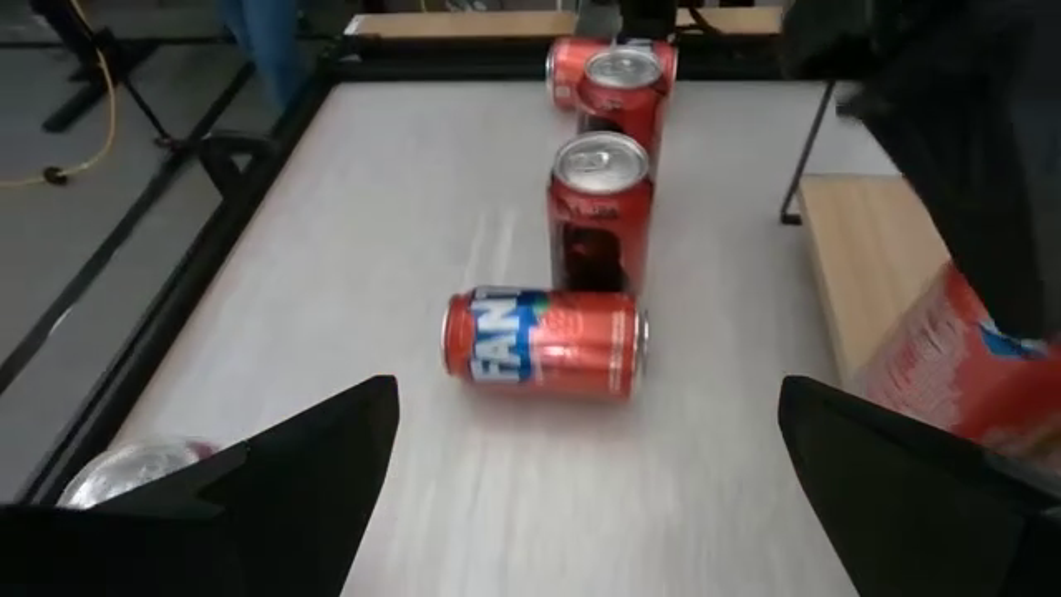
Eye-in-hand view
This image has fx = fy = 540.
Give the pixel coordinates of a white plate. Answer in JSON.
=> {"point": null}
The red Fanta can seen at column 544, row 345: how wide, in cm? Answer in JSON.
=> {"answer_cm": 6.0}
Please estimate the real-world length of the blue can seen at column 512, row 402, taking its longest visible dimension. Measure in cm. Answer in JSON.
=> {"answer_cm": null}
